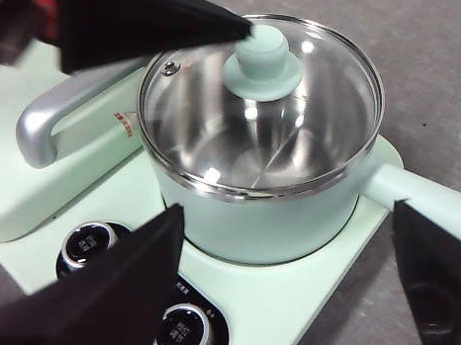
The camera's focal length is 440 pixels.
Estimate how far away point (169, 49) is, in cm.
20.2
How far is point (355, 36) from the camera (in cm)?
56.5
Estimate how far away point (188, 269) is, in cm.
29.9
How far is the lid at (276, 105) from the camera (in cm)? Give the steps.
True size ≈ 15.4 cm
Opposite edges: (138, 114), (381, 99)
Size in the image = √((381 − 138)² + (114 − 99)²) = 243 px
Distance = focal length × true size ÷ size in the image = 440 × 15.4 ÷ 243 = 27.9 cm
